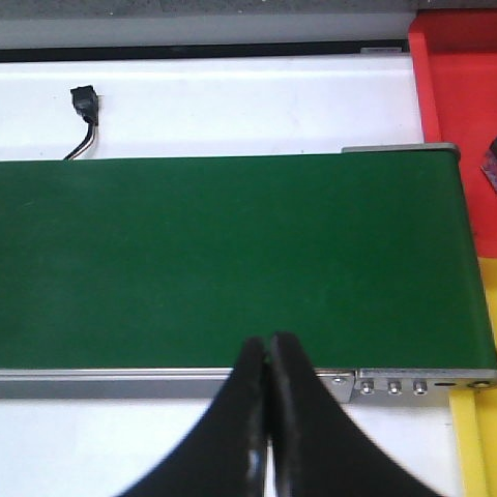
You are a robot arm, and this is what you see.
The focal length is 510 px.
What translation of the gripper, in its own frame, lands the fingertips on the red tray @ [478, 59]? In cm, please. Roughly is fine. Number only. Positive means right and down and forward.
(19, -6, 40)
